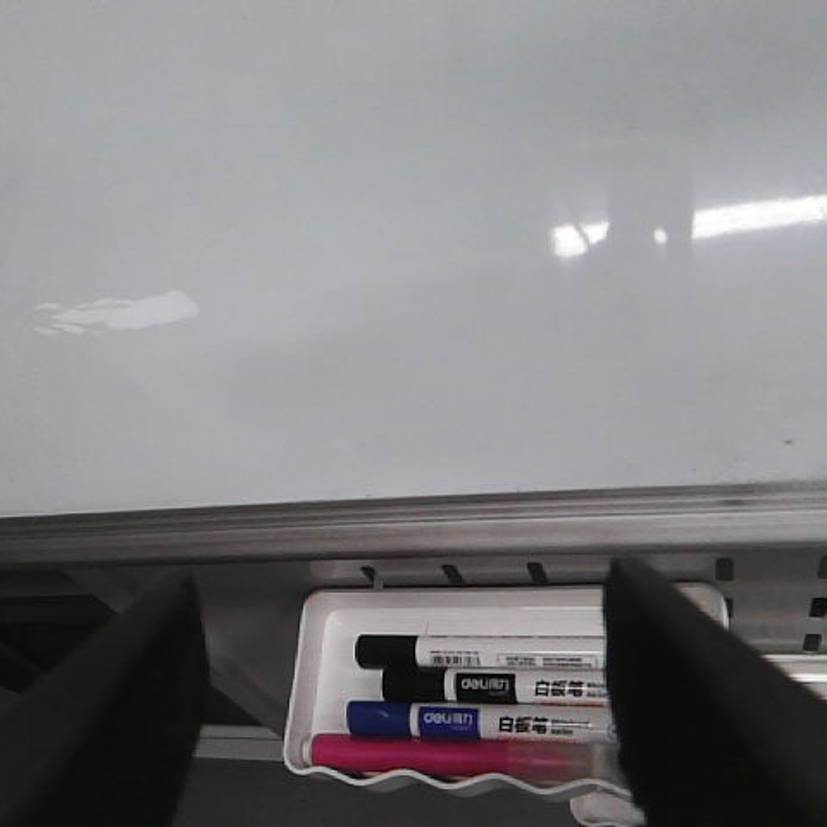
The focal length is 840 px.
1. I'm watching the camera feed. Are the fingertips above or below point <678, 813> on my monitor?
above
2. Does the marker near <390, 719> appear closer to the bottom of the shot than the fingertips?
yes
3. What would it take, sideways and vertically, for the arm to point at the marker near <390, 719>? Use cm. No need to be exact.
left by 0 cm, down by 21 cm
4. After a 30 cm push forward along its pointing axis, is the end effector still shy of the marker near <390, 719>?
no
